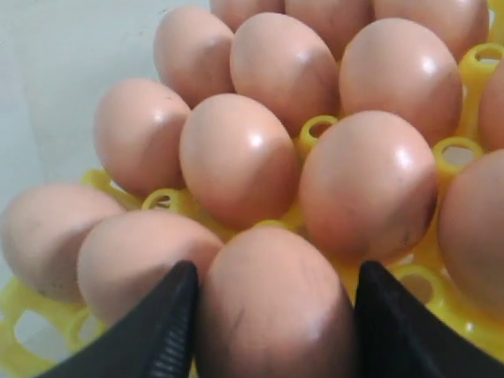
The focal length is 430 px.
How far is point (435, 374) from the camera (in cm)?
7.1
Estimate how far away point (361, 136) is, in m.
0.12
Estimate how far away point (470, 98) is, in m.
0.14
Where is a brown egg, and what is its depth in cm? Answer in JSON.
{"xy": [276, 343], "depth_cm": 9.1}
